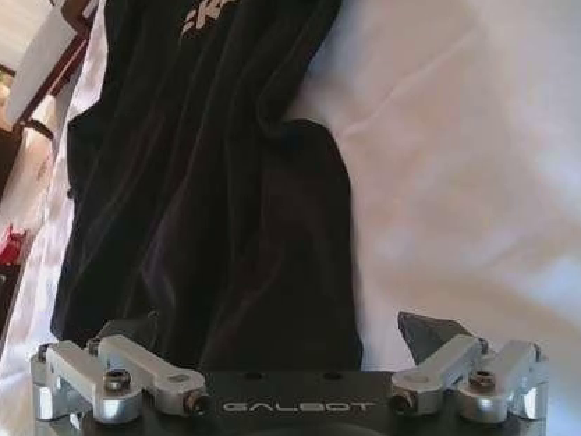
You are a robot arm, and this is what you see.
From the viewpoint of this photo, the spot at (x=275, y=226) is 12.8in away.
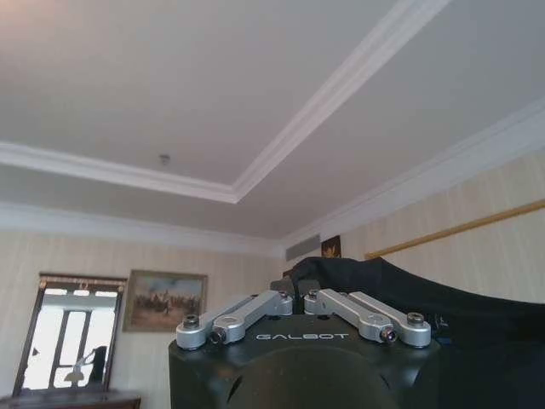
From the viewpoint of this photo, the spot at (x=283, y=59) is 64.7in away.
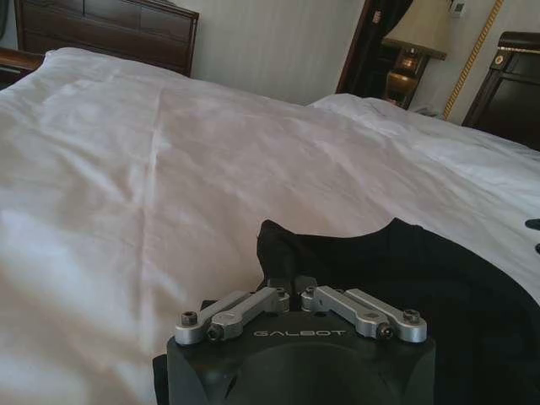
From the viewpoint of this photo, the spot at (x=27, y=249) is 10.9in away.
